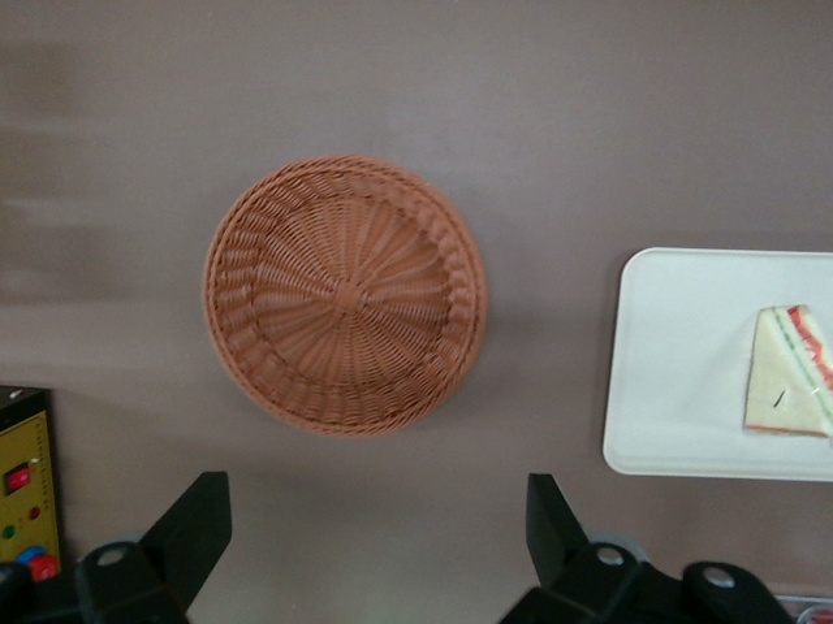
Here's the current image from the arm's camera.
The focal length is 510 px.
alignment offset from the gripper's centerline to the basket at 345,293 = Left by 67 mm; up by 15 mm
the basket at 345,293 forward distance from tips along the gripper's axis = 400 mm
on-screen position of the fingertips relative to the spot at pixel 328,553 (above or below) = Above
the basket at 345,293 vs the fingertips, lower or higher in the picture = Higher
